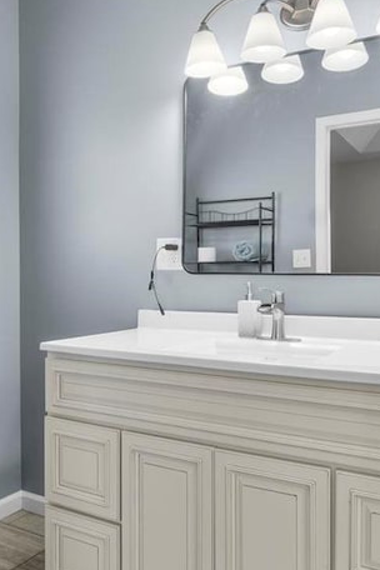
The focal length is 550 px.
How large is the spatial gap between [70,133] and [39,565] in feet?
5.80

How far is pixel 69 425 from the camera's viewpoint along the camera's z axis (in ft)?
5.47

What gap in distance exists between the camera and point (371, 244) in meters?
1.77

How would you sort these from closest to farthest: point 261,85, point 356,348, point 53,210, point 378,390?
point 378,390 → point 356,348 → point 261,85 → point 53,210

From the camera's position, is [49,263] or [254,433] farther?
[49,263]

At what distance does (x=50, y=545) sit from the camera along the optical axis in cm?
171

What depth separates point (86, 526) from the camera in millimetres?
1634

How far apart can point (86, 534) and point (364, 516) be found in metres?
0.84

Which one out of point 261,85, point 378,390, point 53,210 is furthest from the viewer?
point 53,210

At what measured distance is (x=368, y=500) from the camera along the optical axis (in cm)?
122

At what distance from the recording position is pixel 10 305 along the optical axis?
2.54 metres

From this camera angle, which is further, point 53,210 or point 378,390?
point 53,210

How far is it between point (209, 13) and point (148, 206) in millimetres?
738

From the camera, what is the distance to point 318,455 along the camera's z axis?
128cm

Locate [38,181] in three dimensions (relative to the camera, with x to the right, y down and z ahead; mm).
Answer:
(-692, -469, 2521)

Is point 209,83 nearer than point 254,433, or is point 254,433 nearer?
point 254,433

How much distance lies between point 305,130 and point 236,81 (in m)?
0.32

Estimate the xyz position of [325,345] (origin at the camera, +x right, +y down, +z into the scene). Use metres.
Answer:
(0.43, 0.19, 1.74)

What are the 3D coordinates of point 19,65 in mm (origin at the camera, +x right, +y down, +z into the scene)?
(-791, -1016, 2572)

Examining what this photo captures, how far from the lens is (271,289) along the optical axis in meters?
1.95

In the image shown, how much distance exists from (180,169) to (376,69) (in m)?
0.77

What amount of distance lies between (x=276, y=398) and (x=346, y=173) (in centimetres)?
85

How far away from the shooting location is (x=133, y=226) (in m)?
2.26
